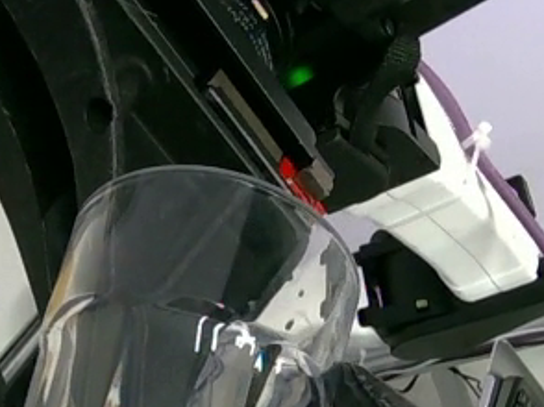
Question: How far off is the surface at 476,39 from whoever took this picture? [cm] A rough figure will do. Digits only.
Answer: 75

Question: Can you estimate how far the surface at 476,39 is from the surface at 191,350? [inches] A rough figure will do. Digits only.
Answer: 27

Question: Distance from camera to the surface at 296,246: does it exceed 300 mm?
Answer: no

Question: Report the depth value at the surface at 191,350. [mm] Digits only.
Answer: 113

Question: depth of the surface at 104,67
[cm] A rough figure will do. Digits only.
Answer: 16

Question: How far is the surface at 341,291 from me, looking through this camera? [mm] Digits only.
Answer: 137

